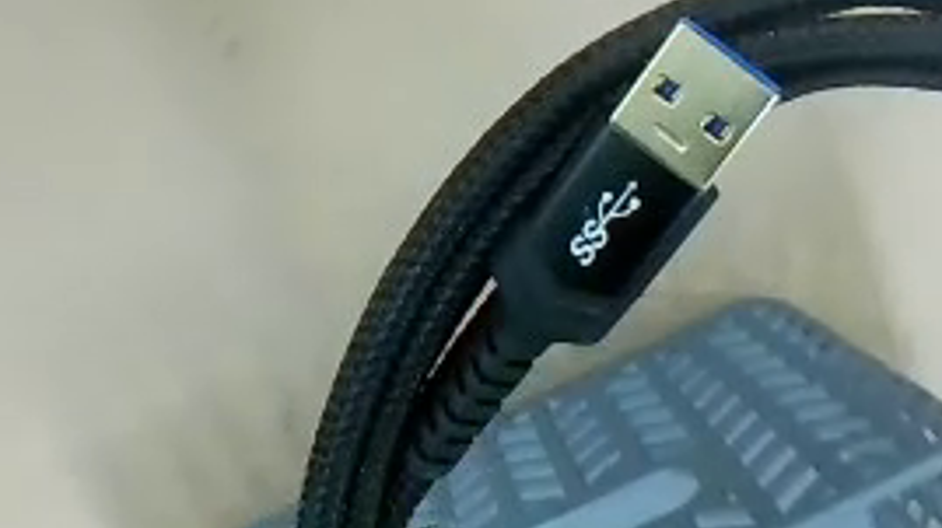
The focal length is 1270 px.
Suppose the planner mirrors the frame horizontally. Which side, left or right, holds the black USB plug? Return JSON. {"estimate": "left"}
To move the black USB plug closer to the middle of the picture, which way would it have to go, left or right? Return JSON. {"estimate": "left"}
